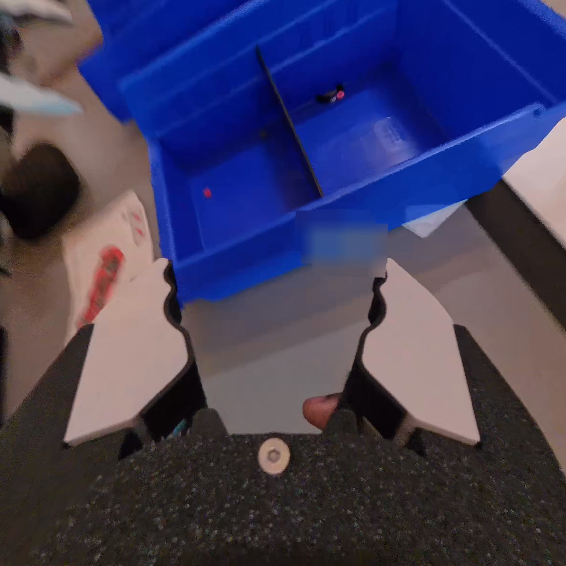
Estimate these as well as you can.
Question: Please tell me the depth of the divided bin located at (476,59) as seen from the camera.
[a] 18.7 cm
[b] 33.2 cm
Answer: [a] 18.7 cm

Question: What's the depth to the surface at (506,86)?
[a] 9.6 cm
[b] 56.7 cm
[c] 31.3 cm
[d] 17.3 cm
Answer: [d] 17.3 cm

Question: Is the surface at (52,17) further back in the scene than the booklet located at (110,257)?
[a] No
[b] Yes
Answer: [a] No

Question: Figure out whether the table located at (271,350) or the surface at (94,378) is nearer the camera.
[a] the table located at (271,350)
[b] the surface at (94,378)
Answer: [b] the surface at (94,378)

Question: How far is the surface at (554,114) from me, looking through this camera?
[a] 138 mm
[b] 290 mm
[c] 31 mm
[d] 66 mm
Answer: [a] 138 mm

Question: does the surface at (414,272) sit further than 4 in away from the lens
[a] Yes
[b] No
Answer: [a] Yes

